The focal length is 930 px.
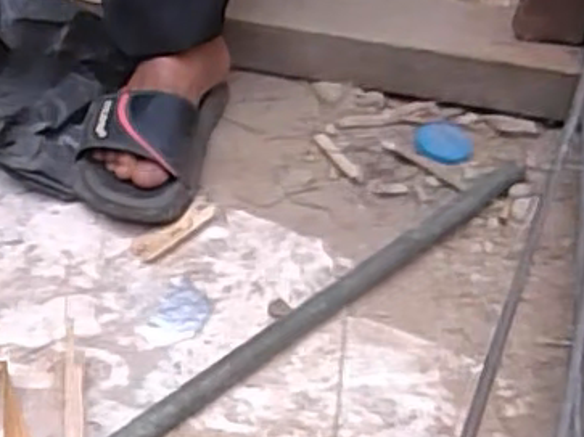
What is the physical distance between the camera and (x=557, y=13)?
1.012 meters

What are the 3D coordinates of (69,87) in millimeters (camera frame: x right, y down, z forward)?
(-224, -133, 922)

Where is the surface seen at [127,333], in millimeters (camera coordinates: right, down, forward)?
(-131, 93, 735)

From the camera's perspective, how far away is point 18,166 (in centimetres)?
82.0

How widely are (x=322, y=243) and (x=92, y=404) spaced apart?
269 mm

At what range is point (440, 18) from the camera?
104.4 centimetres

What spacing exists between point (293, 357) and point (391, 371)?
0.253ft

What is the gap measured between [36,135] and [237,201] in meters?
0.199

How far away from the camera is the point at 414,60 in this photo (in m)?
1.010

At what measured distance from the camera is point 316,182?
0.929 metres

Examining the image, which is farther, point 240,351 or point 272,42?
point 272,42

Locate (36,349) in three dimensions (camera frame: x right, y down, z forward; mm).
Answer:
(-199, 103, 705)

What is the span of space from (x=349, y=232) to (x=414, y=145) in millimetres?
155

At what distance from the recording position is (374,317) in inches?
31.24

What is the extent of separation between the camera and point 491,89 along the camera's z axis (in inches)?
40.24

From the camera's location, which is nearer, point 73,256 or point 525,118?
point 73,256

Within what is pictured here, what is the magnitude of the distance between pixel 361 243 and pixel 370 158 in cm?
12.7

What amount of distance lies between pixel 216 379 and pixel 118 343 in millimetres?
90

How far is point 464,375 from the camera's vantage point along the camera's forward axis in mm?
765

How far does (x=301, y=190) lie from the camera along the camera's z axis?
91.8 cm
